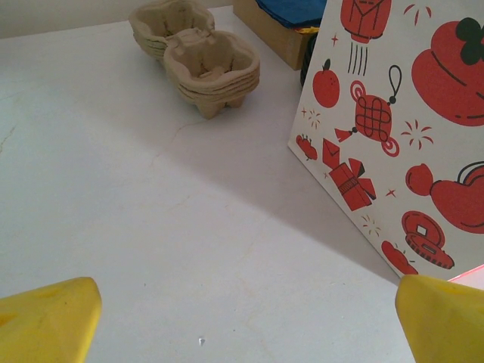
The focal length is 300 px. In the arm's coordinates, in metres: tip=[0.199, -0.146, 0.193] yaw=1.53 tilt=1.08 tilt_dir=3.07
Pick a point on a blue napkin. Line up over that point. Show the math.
Blue napkin: pixel (291, 13)
Spot straight below the gripper: (234, 355)
Error right in the picture ≈ 0.074 m
Error up in the picture ≈ 0.418 m
Picture right, in the arm's axes = (cos(yaw), sin(yaw)) = (cos(1.53), sin(1.53)) = (0.041, 0.999)
Picture up, in the arm's axes = (-sin(yaw), cos(yaw)) = (-0.999, 0.041)
Move = error right · picture right + error up · picture up = 0.074 · (0.041, 0.999) + 0.418 · (-0.999, 0.041) = (-0.415, 0.091) m
Target = tip + move = (0.199, -0.146) + (-0.415, 0.091) = (-0.216, -0.055) m
Distance to move = √((-0.415)² + 0.091²) = 0.425 m
Already lined up (within 0.02 m)? 0.425 ≥ 0.02, so no
